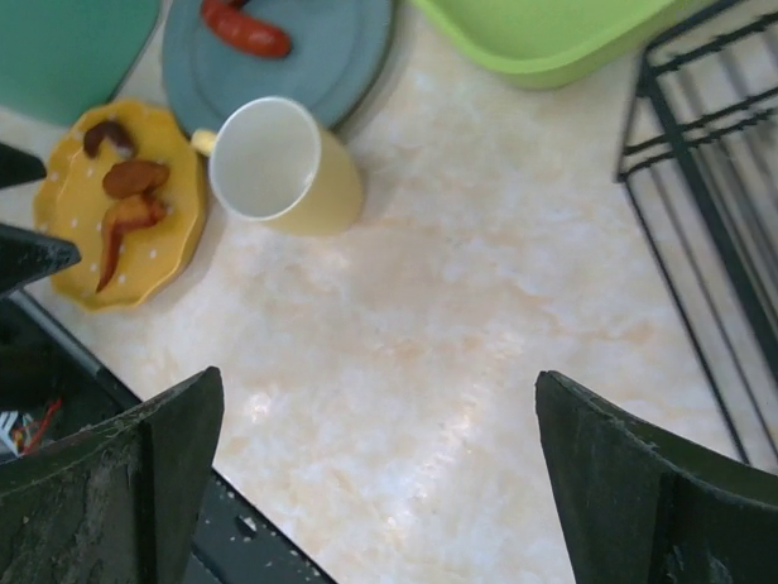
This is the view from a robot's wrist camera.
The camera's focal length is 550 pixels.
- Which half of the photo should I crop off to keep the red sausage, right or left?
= right
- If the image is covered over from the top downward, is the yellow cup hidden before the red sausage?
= no
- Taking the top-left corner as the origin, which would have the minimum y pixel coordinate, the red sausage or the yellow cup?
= the red sausage
